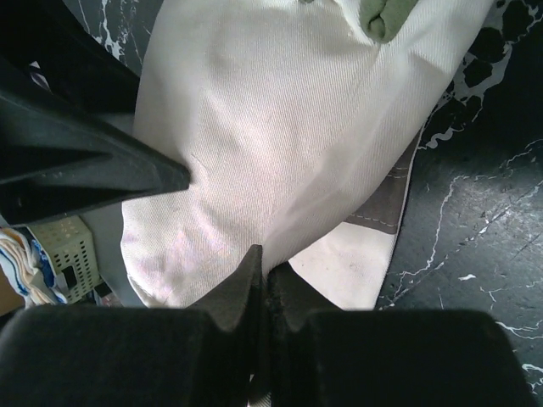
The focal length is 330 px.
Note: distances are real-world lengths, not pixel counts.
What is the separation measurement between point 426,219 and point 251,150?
0.327ft

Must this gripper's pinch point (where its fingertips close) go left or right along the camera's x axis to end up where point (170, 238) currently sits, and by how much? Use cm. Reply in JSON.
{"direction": "left", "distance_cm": 4.9}

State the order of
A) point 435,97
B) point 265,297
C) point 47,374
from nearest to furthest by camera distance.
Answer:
point 47,374, point 265,297, point 435,97

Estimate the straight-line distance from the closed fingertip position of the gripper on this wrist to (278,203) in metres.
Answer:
0.022

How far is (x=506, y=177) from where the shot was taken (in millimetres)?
143

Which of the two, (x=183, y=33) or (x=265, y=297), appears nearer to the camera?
(x=265, y=297)

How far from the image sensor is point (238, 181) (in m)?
0.154

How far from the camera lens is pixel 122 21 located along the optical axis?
290 millimetres

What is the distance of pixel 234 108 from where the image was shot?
0.480 feet

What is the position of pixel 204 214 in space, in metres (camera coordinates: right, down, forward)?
(-0.032, 0.004, 0.161)

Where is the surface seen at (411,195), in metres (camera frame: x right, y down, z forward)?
(0.074, -0.006, 0.176)

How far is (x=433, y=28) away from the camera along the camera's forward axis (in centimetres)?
11.4

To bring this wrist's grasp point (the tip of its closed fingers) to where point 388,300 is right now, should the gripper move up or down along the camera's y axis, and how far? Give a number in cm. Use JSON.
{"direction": "down", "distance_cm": 4.1}

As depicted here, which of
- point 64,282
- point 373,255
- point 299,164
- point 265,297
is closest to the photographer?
point 265,297

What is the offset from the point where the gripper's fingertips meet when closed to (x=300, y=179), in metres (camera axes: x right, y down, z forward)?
(0.015, -0.032, -0.004)

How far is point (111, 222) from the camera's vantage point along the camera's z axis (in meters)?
0.531

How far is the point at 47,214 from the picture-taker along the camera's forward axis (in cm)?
15.1

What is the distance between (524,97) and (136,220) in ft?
0.598

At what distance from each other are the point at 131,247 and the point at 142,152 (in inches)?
2.33

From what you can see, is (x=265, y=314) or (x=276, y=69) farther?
(x=276, y=69)

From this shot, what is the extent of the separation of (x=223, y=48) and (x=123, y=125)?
0.267 ft

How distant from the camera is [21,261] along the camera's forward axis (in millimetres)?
606

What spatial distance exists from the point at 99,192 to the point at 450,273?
184 mm

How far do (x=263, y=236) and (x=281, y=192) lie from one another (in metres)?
0.022

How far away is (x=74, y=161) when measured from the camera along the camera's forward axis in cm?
14.0

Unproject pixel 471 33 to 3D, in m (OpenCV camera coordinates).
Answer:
(0.070, -0.061, 0.116)

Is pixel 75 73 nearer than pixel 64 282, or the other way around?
pixel 75 73
